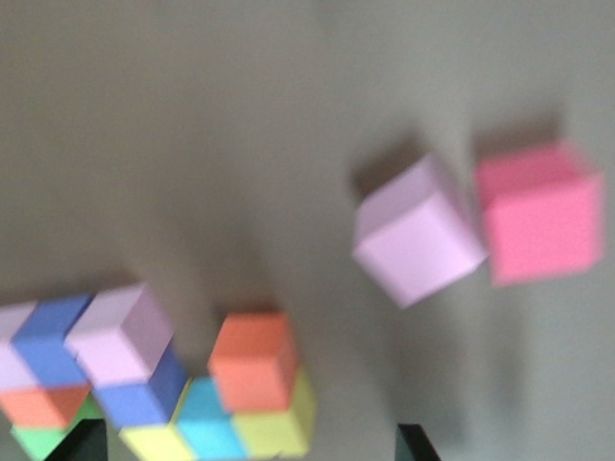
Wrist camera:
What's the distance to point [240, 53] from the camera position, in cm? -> 34 cm.
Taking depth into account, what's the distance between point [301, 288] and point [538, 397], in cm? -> 25 cm.
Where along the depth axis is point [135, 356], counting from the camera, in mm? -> 423 mm.
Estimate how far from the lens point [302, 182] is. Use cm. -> 38 cm.
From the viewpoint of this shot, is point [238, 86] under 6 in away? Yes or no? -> No.
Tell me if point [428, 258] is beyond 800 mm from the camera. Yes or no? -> No.
